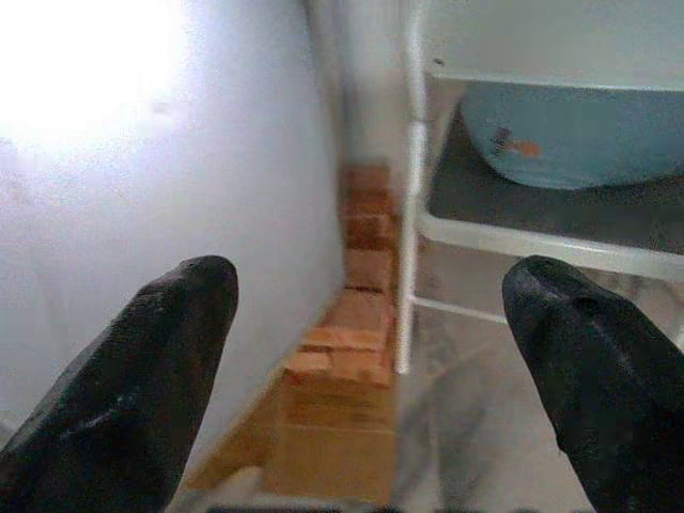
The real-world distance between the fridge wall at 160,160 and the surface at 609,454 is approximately 40.4 cm.
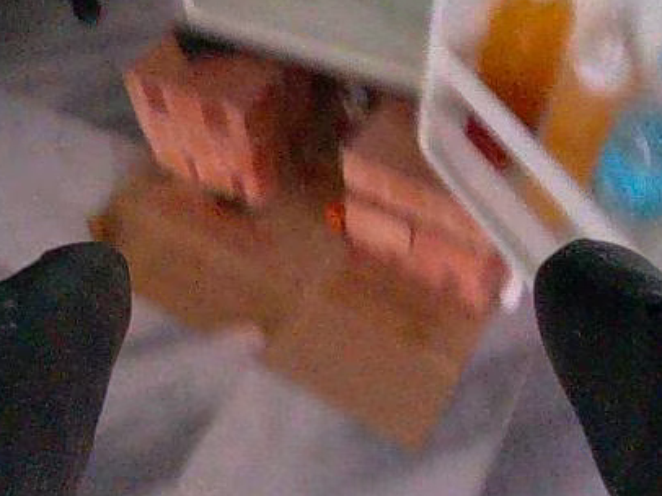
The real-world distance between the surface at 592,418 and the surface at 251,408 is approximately 77.8 cm.
